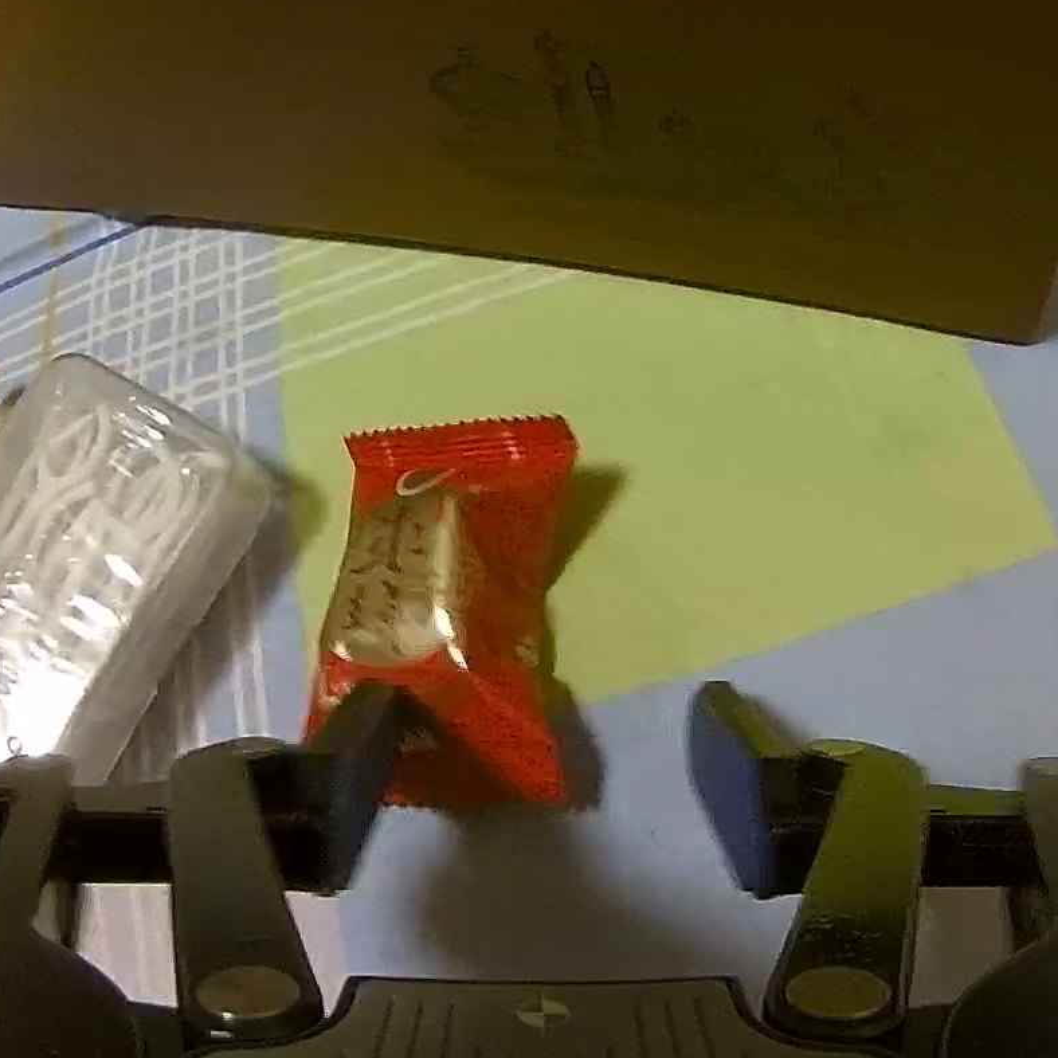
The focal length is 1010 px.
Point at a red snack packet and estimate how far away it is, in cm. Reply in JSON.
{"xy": [435, 610], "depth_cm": 13.9}
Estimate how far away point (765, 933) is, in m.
0.151
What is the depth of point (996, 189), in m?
0.157
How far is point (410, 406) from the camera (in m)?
0.221
